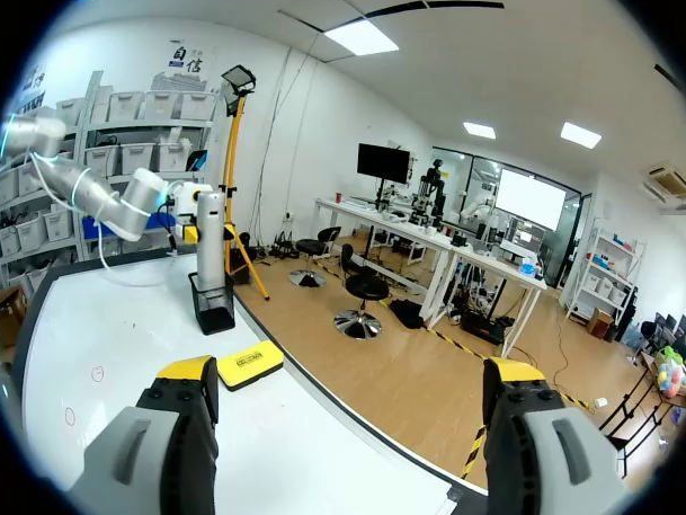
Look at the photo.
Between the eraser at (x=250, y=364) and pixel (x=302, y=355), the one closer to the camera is the eraser at (x=250, y=364).
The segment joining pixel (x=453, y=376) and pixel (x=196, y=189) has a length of 1.7 metres.
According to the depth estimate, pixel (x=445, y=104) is 3.0 metres from the camera.
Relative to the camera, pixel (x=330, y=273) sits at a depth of 2.6 metres.
